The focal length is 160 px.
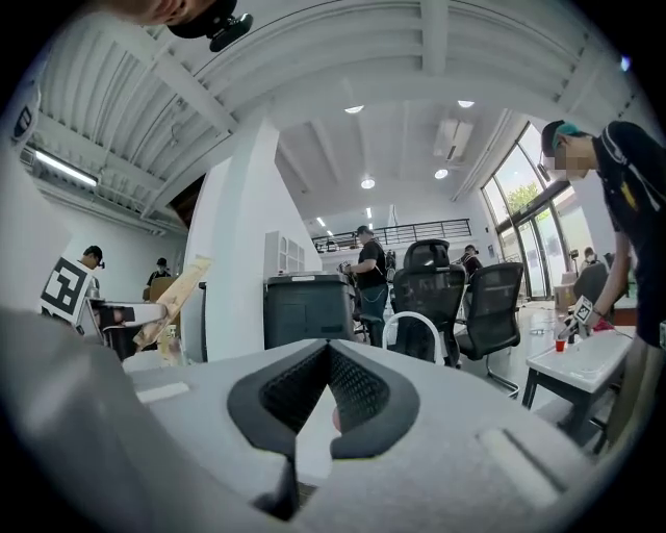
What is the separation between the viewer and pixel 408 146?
3.927 meters

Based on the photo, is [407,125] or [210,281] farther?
[407,125]

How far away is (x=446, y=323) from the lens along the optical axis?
752mm

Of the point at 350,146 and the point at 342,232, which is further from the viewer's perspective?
the point at 342,232

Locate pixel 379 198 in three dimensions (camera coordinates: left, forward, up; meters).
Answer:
(-1.843, 5.740, 2.558)

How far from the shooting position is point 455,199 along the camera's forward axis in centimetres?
502.4

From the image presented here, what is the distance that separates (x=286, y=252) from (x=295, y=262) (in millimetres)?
288

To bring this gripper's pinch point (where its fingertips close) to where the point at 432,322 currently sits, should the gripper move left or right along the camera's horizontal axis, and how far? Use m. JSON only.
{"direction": "right", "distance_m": 0.566}

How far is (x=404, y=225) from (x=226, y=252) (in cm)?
606.4

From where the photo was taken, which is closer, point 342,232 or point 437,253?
point 437,253

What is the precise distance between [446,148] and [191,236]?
6.048 metres

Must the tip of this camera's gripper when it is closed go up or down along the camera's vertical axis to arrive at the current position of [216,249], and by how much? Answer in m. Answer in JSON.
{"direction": "up", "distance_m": 0.128}

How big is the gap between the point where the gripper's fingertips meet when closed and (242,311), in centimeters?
75.4

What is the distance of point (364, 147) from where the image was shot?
4230 mm

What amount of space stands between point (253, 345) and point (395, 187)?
22.058 feet

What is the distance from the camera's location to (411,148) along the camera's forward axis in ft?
13.043

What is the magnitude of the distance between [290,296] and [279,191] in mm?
2444

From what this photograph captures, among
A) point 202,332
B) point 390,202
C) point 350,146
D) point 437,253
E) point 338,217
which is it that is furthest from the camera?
point 338,217

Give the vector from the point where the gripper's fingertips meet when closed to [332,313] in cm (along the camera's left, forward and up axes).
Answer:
(-0.8, 78.0, -24.0)

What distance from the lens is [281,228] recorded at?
2536mm

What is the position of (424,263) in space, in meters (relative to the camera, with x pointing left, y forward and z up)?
(-0.509, 0.797, -0.002)

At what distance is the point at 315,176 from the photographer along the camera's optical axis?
223.42 inches

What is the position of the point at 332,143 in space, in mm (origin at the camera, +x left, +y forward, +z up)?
(-9, 4212, 3782)

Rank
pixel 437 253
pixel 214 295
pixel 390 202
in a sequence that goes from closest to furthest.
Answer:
pixel 214 295 < pixel 437 253 < pixel 390 202

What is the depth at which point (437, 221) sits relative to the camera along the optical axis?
5295 millimetres

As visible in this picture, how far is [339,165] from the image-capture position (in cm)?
506.5

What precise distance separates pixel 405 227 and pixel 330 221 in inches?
118.56
